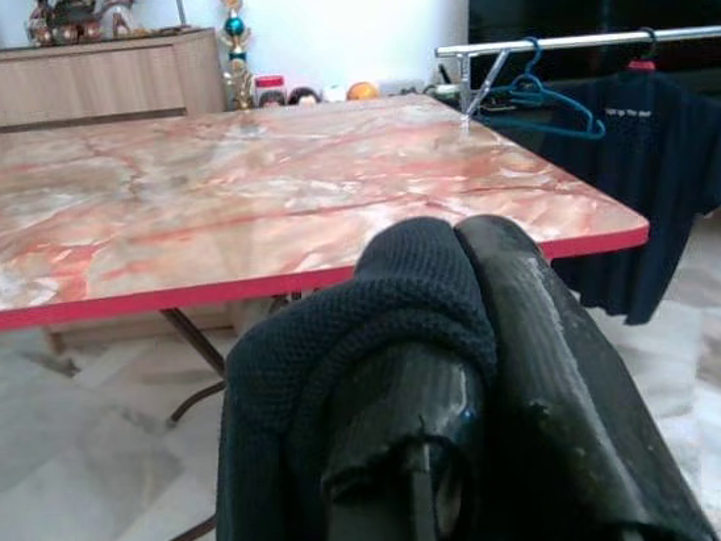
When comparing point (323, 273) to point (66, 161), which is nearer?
point (323, 273)

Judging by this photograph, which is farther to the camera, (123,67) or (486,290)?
(123,67)

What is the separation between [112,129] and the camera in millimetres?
1073

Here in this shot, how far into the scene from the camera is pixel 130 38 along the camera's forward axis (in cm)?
125.4

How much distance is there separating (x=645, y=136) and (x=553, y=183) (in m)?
0.653

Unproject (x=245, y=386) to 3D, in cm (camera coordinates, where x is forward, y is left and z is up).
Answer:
(6.7, 1.4, -1.4)

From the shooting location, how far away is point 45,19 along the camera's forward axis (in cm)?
129.6

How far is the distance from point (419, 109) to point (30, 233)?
2.451 ft

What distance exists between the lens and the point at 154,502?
1.084m

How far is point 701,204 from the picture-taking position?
3.651 ft

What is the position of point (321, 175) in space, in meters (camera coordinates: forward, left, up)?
(0.718, 0.052, 0.129)

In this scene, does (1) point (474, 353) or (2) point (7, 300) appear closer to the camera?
(1) point (474, 353)

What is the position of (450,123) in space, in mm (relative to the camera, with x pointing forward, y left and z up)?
(961, -164, 269)

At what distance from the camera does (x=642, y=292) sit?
125.1 cm

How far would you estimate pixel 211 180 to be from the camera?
72.9 centimetres

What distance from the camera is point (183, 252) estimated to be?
20.44 inches

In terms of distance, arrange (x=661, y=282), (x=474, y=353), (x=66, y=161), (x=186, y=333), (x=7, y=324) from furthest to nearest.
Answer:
(x=661, y=282), (x=66, y=161), (x=186, y=333), (x=7, y=324), (x=474, y=353)

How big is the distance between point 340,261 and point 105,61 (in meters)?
1.063

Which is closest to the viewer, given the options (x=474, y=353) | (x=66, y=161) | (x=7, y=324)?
(x=474, y=353)

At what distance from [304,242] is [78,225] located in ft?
0.908

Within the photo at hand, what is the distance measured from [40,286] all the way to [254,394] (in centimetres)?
48.8

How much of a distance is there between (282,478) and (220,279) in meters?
0.412

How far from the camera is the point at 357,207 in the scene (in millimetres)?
600
